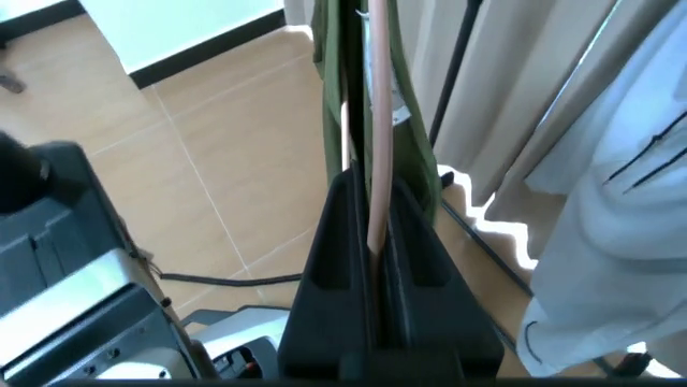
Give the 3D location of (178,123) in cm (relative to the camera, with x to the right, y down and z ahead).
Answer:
(-67.8, -29.0, 146.5)

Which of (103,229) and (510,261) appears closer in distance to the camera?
(103,229)

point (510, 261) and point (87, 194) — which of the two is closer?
point (87, 194)

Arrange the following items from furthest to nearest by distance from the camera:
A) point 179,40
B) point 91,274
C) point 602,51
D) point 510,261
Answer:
point 179,40, point 510,261, point 602,51, point 91,274

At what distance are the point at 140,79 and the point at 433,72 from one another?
1301 millimetres

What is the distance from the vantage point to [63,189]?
1.396 ft

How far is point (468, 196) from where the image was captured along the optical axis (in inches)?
47.31

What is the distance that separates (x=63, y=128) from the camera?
4.909 ft

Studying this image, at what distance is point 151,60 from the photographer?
5.234ft

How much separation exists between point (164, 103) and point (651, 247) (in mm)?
1656

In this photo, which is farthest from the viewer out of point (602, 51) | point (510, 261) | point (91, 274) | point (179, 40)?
point (179, 40)

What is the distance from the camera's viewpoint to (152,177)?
4.402ft

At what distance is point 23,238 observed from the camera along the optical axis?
0.397 m

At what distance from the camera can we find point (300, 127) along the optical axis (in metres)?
1.410

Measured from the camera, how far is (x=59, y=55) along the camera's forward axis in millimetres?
1731

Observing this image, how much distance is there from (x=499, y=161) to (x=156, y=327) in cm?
95.6

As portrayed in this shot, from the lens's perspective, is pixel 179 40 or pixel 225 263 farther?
pixel 179 40

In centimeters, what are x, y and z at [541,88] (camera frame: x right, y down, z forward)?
(42.6, -21.9, 73.7)

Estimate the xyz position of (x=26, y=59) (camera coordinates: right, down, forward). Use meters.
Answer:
(-1.563, -0.659, 1.729)

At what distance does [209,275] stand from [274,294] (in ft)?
0.750

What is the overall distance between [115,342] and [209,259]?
2.728 ft

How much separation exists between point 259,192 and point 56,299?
922 mm

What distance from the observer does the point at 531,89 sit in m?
0.766
